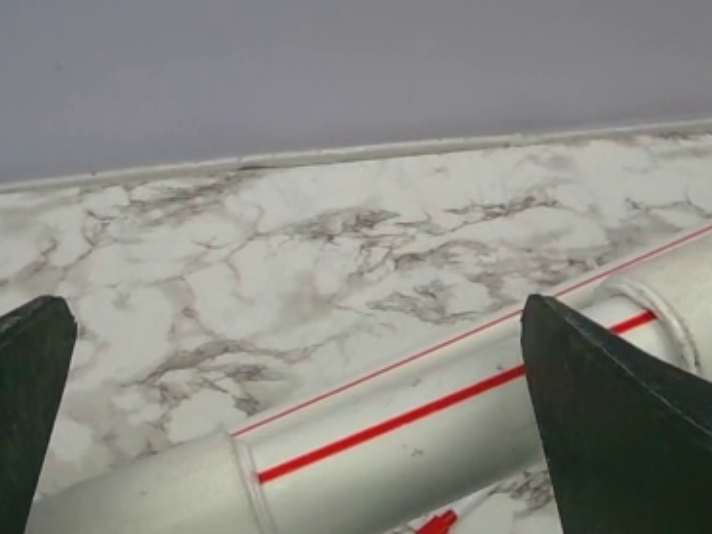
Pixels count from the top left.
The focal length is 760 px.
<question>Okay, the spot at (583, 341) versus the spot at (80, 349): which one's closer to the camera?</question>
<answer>the spot at (583, 341)</answer>
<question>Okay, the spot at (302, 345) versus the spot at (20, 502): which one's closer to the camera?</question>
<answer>the spot at (20, 502)</answer>
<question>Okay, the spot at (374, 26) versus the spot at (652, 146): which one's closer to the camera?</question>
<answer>the spot at (374, 26)</answer>
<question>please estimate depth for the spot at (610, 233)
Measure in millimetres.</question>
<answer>661 mm</answer>
